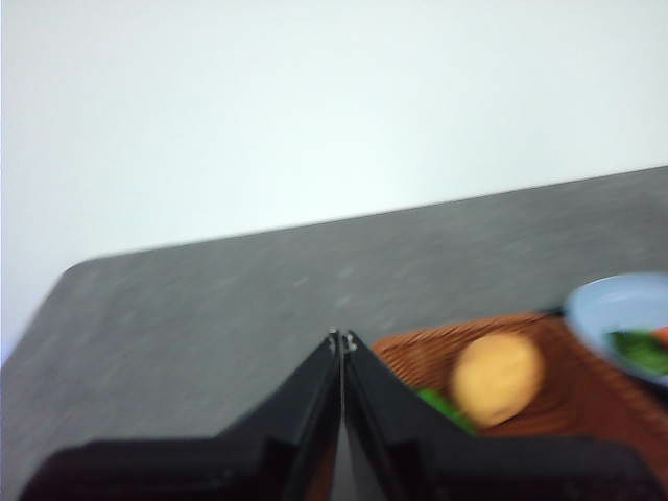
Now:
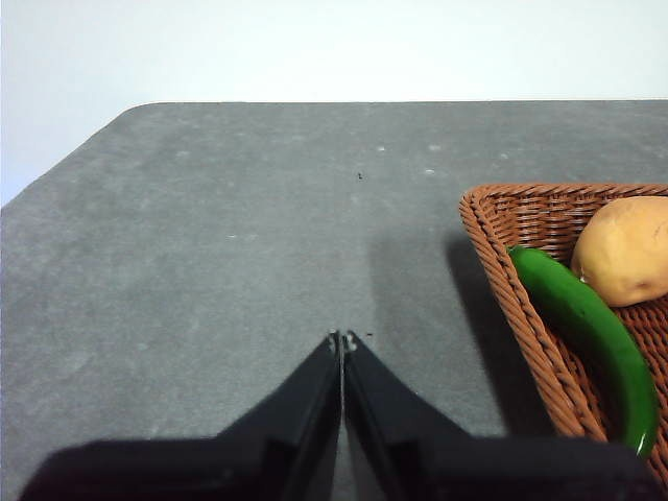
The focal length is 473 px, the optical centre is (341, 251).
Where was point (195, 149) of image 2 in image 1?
[136, 311]
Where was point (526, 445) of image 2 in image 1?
on the gripper
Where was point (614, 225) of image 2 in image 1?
[477, 367]
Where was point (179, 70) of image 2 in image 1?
[106, 230]
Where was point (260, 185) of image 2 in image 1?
[202, 343]
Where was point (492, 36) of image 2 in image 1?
[375, 164]
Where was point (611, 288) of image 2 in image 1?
[480, 415]
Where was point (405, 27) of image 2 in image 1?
[303, 168]
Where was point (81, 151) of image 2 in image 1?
[28, 332]
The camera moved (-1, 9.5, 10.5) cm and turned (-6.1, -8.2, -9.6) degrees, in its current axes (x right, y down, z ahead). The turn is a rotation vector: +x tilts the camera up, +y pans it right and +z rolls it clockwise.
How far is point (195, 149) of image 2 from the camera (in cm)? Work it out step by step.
In image 1: (136, 311)
Lens distortion: small
Corrected for the turn = (136, 311) rotated by (6.1, 8.2, 9.6) degrees = (210, 231)
Shift in y = 231 - 149 = 82 px
Pixels from centre = 231 - 251 = -20 px
Depth = (focal length * move down - pixels from centre * move ahead) / shift = (473 * 9.5 - (-20) * 10.5) / 82 = (4493.5 - (-210)) / 82 = 4703.5 / 82 = 57.4 cm
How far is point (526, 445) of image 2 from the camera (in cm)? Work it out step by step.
In image 1: it moves with the camera, so can't triangulate
Depth ≈ 5.6 cm
